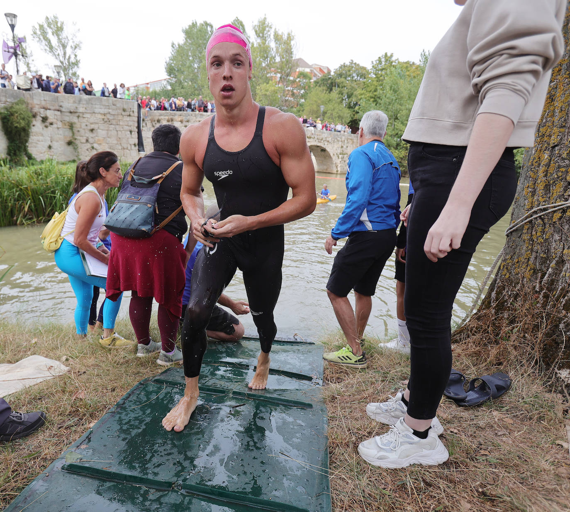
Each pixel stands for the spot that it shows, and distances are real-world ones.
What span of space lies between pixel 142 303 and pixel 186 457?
5.65 ft

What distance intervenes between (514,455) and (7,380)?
346 centimetres

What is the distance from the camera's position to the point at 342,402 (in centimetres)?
259

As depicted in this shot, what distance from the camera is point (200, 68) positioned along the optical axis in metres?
61.2

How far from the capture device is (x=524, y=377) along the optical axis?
247 centimetres

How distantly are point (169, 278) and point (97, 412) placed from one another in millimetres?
1215

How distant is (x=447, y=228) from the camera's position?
59.5 inches

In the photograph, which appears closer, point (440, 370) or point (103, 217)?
point (440, 370)

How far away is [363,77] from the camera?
56281 mm

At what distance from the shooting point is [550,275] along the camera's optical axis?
2490 millimetres

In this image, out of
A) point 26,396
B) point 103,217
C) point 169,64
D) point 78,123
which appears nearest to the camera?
point 26,396

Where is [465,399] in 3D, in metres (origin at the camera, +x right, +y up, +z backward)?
(1.17, -0.94, -2.41)

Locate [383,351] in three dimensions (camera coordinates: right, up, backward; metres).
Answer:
(0.93, -0.89, -3.47)

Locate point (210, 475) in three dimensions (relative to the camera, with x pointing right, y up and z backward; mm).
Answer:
(-380, -1116, -1874)

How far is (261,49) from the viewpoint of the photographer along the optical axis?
4478cm

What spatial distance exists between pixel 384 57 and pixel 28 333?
56473mm

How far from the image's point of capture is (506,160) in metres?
1.62

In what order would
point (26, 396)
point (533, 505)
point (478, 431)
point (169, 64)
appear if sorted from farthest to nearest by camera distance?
1. point (169, 64)
2. point (26, 396)
3. point (478, 431)
4. point (533, 505)

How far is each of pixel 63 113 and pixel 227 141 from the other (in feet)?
72.6

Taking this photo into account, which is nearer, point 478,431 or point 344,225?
point 478,431

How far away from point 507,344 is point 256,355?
211 cm

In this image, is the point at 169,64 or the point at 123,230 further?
the point at 169,64

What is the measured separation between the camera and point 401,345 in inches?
147
